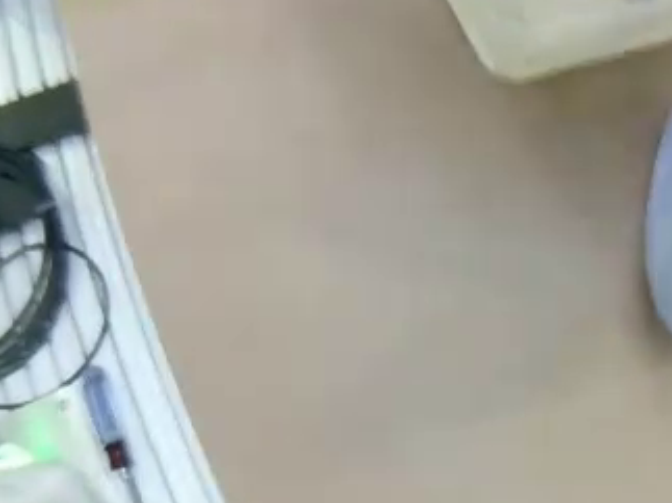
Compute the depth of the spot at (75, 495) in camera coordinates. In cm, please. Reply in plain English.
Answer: The camera is separated from the spot at (75, 495) by 58.1 centimeters.
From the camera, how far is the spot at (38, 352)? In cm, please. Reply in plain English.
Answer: The z-distance from the camera to the spot at (38, 352) is 65.3 centimeters.
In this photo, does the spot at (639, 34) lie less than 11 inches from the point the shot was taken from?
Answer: no
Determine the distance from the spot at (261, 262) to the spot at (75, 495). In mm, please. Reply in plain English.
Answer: A string stretched from the spot at (261, 262) to the spot at (75, 495) would measure 262 millimeters.
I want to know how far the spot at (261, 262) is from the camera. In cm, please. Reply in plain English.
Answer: Looking through the camera, the spot at (261, 262) is about 51.1 centimeters away.
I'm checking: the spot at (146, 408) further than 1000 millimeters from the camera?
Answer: no
